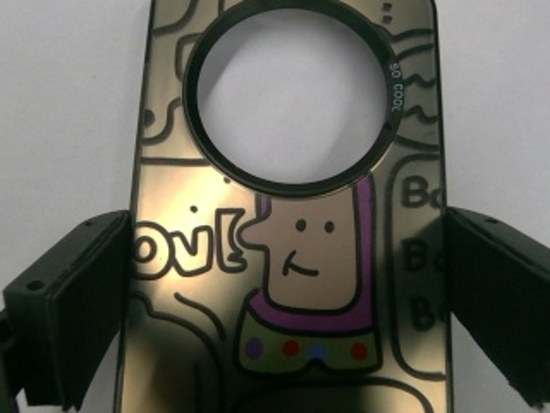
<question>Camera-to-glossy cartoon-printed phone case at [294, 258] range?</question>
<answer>8.3 cm or so.</answer>
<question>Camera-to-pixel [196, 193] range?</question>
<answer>8.4 cm or so.</answer>
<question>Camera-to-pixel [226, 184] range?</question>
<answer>8.5 cm or so.</answer>
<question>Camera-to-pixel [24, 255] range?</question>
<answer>9.7 cm or so.</answer>
